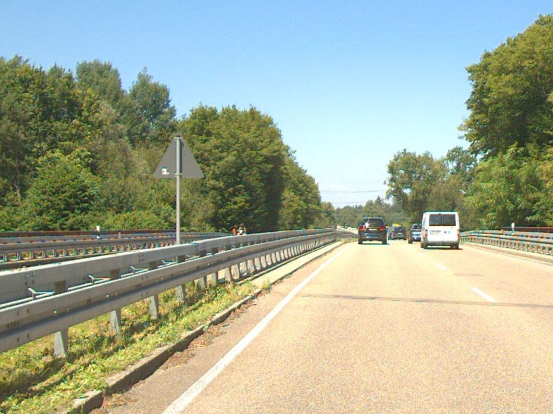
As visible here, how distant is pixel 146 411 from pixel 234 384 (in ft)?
4.04

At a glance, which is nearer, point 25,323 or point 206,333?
point 25,323

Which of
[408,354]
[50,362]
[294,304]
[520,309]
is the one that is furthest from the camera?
[294,304]

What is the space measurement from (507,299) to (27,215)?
64857mm

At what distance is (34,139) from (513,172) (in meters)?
42.9

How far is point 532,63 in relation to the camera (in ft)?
201

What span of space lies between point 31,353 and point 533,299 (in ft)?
29.2

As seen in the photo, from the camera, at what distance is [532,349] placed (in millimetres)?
9866

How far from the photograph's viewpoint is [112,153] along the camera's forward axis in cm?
8070

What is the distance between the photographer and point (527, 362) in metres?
9.05

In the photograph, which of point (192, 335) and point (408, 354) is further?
point (192, 335)

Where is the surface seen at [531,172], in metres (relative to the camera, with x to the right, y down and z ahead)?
(16.10, -2.07, 57.99)

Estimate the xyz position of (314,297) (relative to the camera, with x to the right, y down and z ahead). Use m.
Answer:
(0.65, 1.51, 16.36)

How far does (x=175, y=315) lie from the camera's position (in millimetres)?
12859

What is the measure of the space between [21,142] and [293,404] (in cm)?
7755

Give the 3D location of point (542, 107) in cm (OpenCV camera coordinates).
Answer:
(1764, -637, 6086)

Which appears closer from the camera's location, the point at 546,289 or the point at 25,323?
the point at 25,323

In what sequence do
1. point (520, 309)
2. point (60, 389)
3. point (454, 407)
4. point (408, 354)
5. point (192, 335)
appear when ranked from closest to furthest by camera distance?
1. point (454, 407)
2. point (60, 389)
3. point (408, 354)
4. point (192, 335)
5. point (520, 309)

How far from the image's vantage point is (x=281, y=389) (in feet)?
26.9

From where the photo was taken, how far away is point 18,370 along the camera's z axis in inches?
332

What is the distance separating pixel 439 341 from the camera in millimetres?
10679

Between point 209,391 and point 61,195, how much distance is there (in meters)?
69.5

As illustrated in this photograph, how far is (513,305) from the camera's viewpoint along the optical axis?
1436 centimetres
